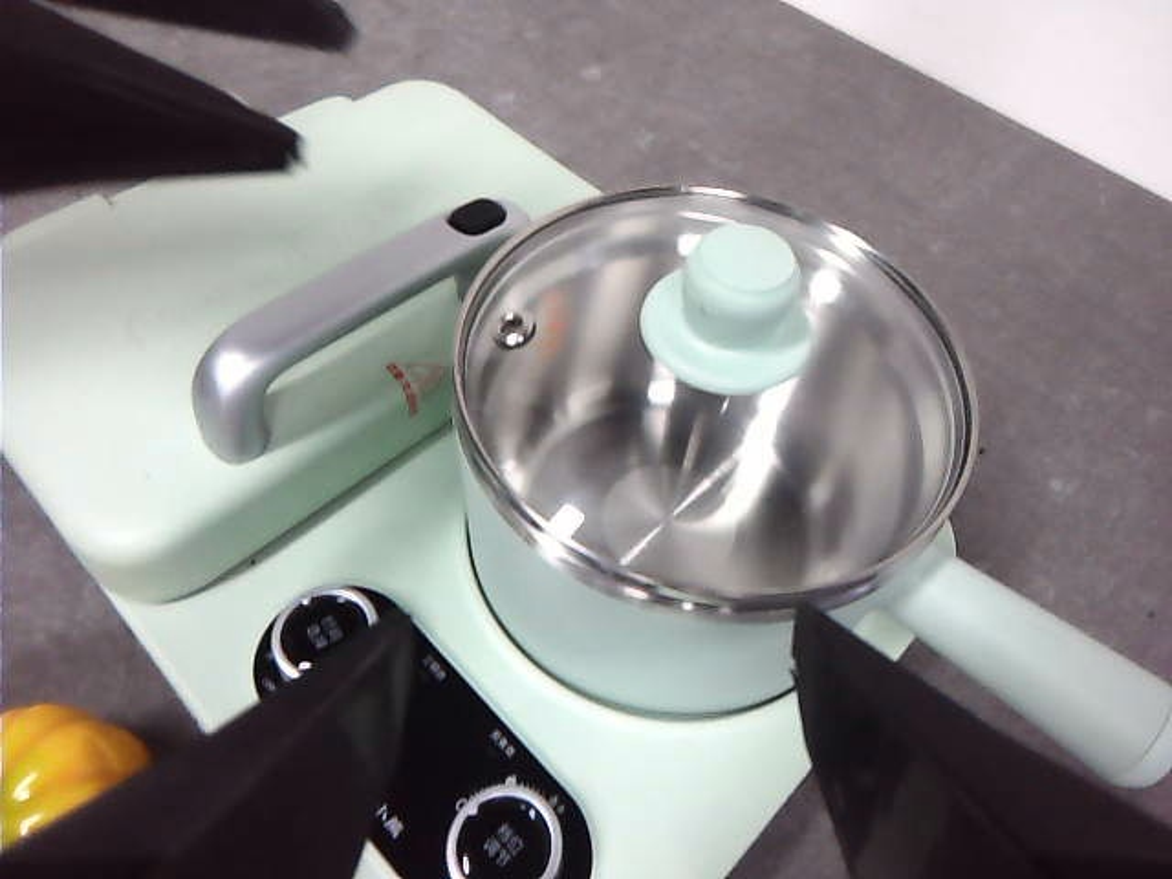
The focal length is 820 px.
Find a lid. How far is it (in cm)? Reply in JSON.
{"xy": [689, 438], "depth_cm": 28.0}
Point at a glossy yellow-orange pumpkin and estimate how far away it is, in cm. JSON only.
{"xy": [63, 755], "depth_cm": 25.6}
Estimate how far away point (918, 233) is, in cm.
52.6
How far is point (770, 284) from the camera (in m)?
0.211
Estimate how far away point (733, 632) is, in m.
0.214
